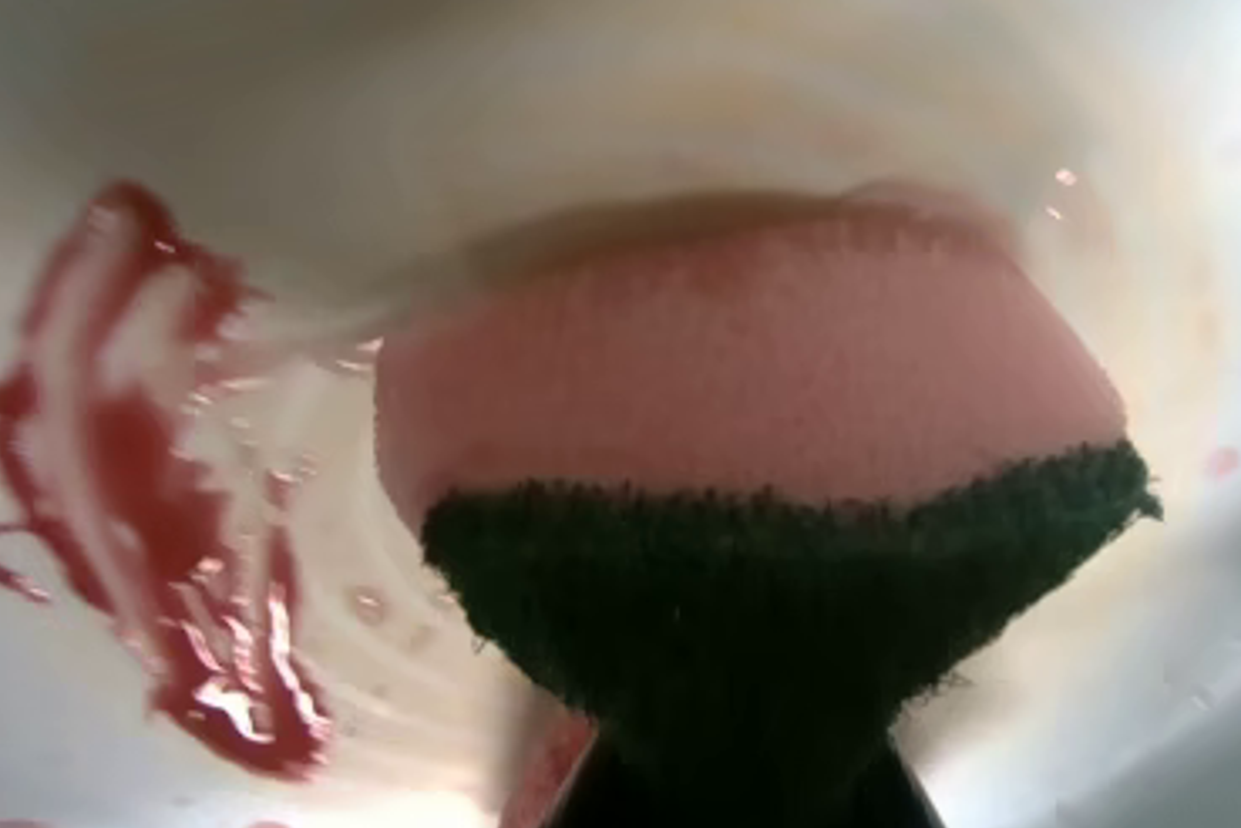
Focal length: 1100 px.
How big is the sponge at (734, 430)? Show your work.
True size ≈ 4.0 cm
Opposite edges: (571, 257), (954, 663)
Size in the image = √((954 − 571)² + (663 − 257)²) = 558 px
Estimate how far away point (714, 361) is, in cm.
7.3
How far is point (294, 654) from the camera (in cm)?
10.8
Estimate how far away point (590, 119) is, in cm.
8.0
